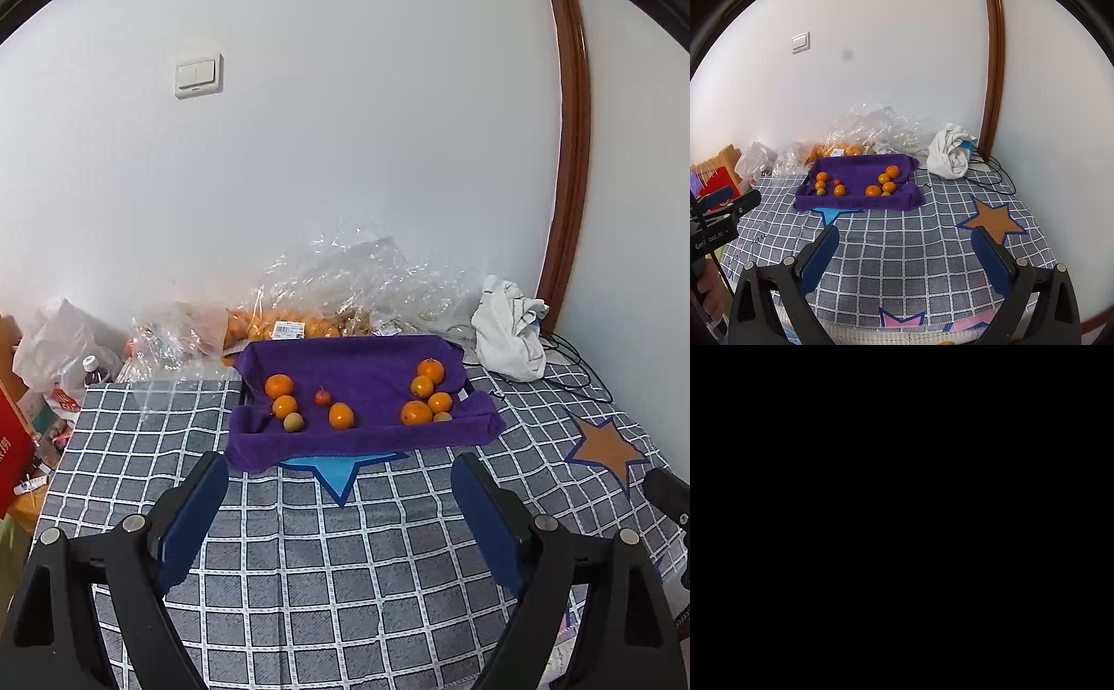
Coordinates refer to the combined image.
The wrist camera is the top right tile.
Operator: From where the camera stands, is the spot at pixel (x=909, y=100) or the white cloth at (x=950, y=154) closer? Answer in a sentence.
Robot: Between the spot at pixel (x=909, y=100) and the white cloth at (x=950, y=154), the one more in the foreground is the white cloth at (x=950, y=154).
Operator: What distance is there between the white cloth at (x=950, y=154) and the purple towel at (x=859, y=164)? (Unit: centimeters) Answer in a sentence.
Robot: The straight-line distance between the white cloth at (x=950, y=154) and the purple towel at (x=859, y=164) is 31.5 centimetres.
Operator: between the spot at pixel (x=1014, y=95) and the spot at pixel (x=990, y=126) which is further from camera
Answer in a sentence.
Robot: Comparing the spot at pixel (x=1014, y=95) with the spot at pixel (x=990, y=126), the object at greater depth is the spot at pixel (x=990, y=126).
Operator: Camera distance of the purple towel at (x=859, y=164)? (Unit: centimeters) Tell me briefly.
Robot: The depth of the purple towel at (x=859, y=164) is 55.6 centimetres.
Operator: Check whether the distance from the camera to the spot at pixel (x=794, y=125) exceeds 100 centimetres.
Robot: no
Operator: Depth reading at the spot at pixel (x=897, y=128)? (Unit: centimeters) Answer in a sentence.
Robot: The distance from the camera to the spot at pixel (x=897, y=128) is 60.9 centimetres.
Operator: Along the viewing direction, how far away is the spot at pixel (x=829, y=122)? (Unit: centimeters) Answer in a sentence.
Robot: In camera coordinates, the spot at pixel (x=829, y=122) has a depth of 62.6 centimetres.
